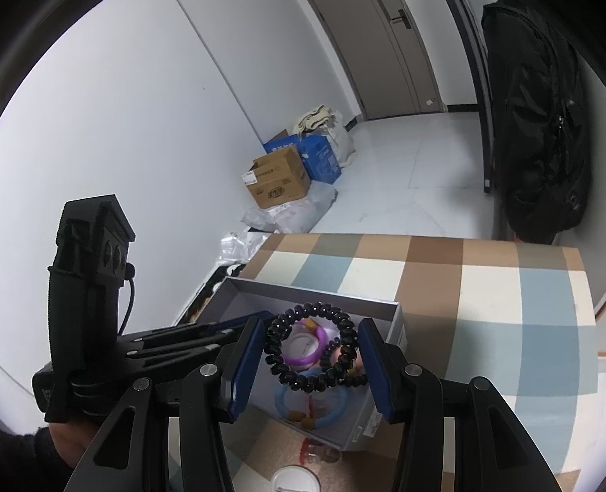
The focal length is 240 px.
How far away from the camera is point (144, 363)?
89 millimetres

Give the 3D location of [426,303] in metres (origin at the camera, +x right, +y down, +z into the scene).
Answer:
(0.111, 0.051, 0.191)

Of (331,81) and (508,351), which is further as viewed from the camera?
(331,81)

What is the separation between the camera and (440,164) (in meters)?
1.093

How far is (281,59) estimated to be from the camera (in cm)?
132.9

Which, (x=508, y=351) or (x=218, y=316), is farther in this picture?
(x=218, y=316)

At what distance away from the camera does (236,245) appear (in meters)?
1.072

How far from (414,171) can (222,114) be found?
1.049 meters

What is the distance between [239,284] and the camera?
0.783 feet

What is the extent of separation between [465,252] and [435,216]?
744 mm

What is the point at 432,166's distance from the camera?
110.7 cm

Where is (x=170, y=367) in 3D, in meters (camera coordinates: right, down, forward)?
(-0.064, 0.056, 0.090)

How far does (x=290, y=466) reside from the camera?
126 mm

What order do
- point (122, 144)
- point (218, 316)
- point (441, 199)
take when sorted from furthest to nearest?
1. point (441, 199)
2. point (122, 144)
3. point (218, 316)

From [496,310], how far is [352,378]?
13.6 cm

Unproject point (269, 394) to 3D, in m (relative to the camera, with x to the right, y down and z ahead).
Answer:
(-0.032, 0.133, 0.185)

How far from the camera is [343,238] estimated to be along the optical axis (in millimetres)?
310

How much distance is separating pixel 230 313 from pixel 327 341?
11.1 cm

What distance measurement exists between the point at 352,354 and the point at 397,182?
1174mm

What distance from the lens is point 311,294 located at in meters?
0.182

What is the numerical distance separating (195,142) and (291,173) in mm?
481

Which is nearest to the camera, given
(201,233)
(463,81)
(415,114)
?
(201,233)

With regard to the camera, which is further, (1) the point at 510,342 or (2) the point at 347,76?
(2) the point at 347,76
